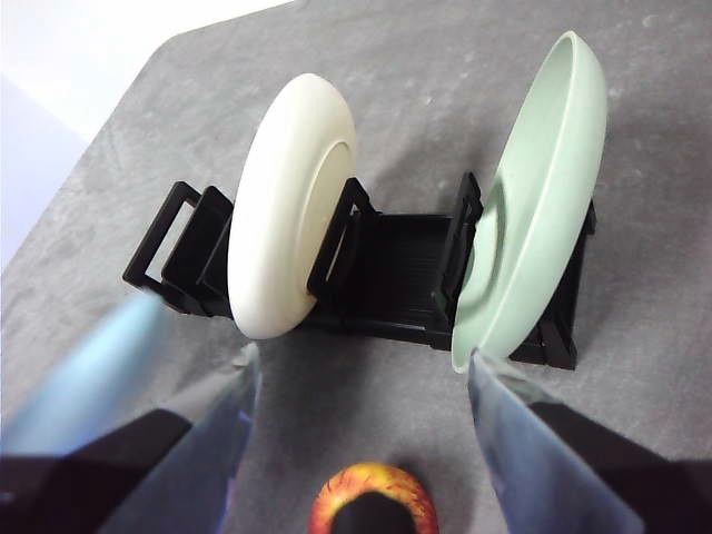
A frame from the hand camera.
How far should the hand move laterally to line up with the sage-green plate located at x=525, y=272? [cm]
Lining my fingers up with the sage-green plate located at x=525, y=272 takes a sideways move of 6.7 cm right.
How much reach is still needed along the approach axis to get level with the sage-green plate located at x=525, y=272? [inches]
The forward offset of the sage-green plate located at x=525, y=272 from the gripper's fingertips along the gripper's axis is 3.1 in.
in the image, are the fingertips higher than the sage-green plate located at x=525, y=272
No.
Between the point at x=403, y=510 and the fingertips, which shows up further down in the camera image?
In the camera image, the point at x=403, y=510 appears further down.
